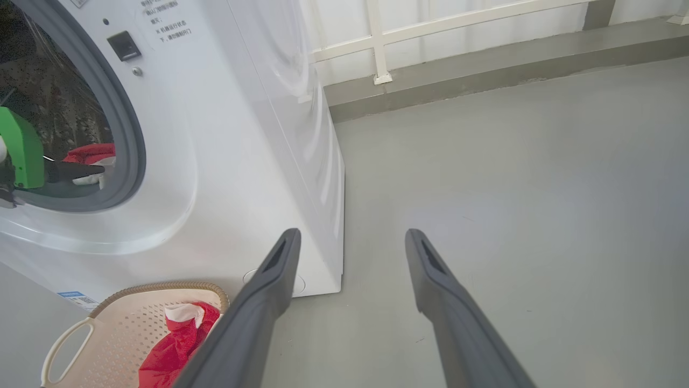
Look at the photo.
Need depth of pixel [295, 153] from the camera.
32.8 centimetres
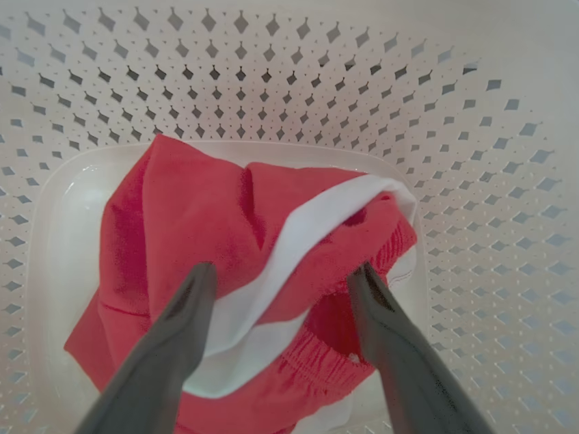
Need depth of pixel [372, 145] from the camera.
18.3 centimetres
